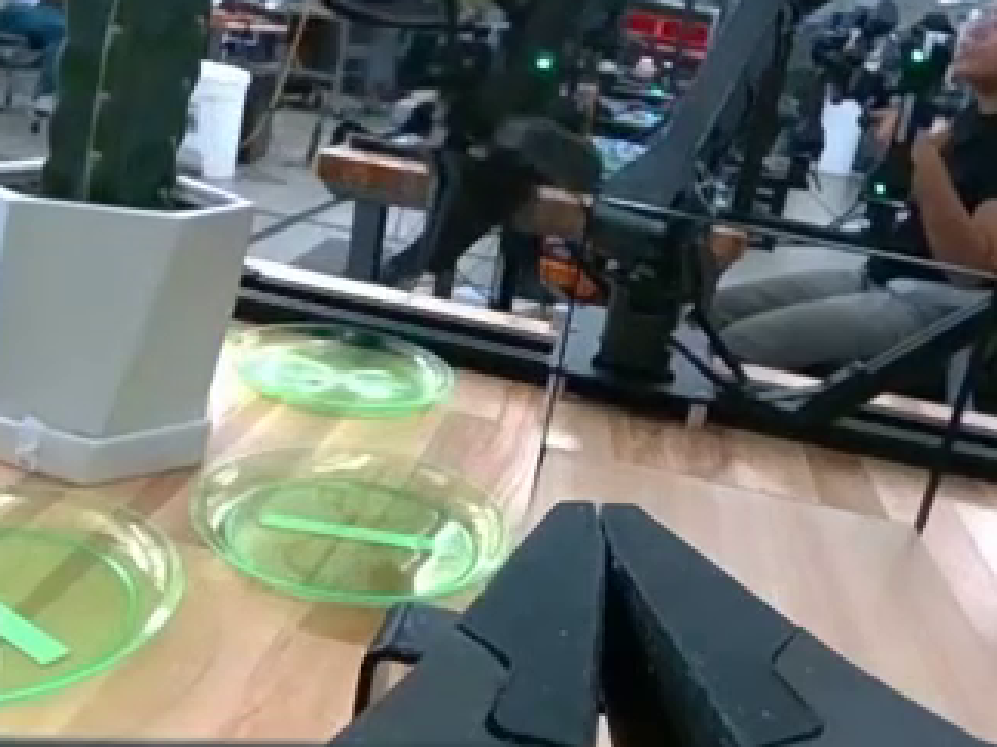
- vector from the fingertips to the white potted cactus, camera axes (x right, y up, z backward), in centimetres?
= [-20.5, 8.3, -35.5]
